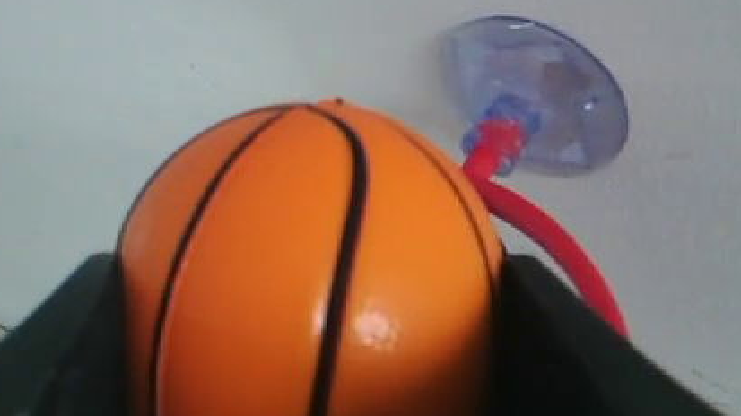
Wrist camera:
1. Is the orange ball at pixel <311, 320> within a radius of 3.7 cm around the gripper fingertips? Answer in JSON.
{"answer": true}
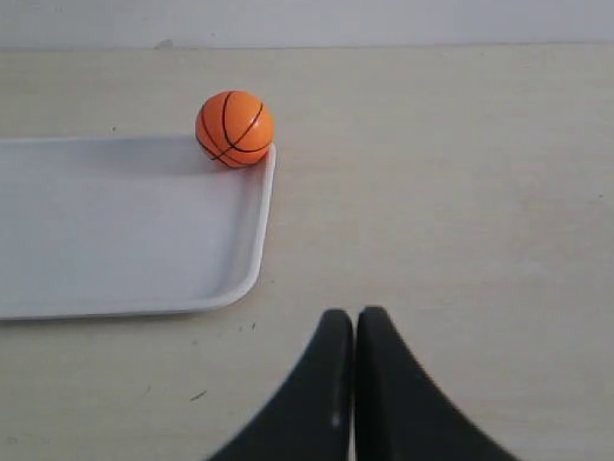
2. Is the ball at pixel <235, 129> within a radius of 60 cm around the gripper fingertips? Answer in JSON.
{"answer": true}
